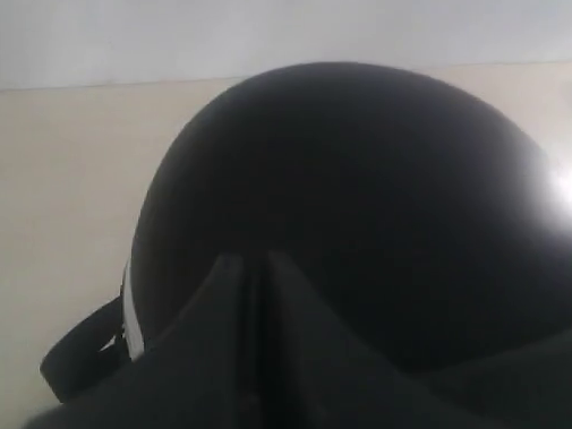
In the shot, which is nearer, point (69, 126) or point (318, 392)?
point (318, 392)

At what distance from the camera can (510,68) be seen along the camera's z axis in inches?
49.76

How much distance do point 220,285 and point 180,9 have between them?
0.62 metres

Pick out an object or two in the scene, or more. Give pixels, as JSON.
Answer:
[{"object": "matte shell", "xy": [381, 196]}]

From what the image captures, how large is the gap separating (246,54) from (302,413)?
0.77 meters

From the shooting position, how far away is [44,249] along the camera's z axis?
570 millimetres

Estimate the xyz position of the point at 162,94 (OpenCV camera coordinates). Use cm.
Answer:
(-17.8, -17.3, 78.9)

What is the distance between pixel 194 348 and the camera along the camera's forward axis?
7.9 centimetres

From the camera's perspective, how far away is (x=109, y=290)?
0.58 meters

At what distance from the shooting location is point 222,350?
3.11 inches

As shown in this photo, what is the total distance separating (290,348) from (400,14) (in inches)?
33.58

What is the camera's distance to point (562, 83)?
133.6 cm

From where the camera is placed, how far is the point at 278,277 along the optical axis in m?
0.10

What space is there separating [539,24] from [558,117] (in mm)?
233

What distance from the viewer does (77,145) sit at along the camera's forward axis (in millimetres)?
666

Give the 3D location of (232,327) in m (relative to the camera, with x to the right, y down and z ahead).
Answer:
(-0.008, 0.017, 0.087)

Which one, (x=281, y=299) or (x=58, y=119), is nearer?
(x=281, y=299)

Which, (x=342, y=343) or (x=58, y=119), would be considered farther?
(x=58, y=119)
